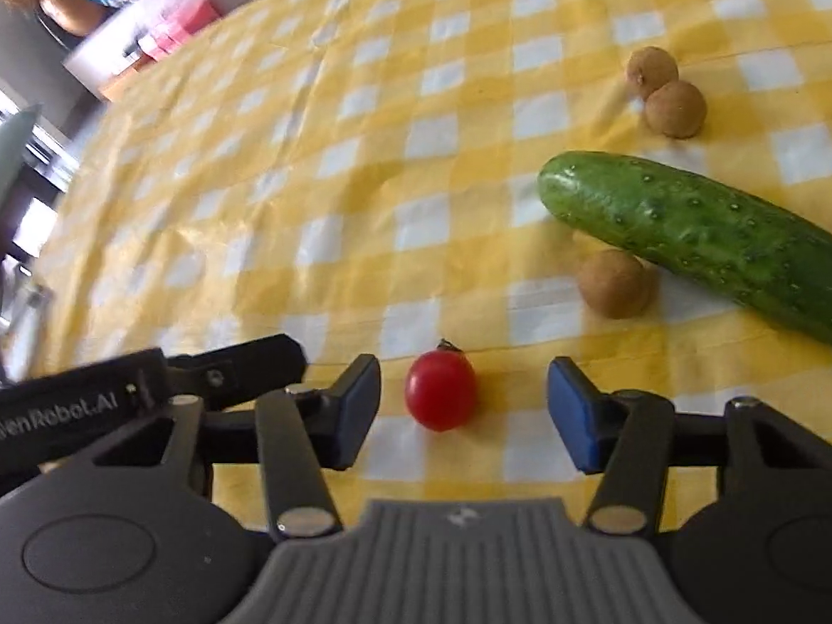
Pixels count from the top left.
the little tomato width (centimetres)	3.0
Distance (the little tomato at x=440, y=389, the cucumber at x=722, y=253) (centimetres)	11.0
viewer distance to the little tomato (centimetres)	19.0
viewer distance to the cucumber (centimetres)	16.2
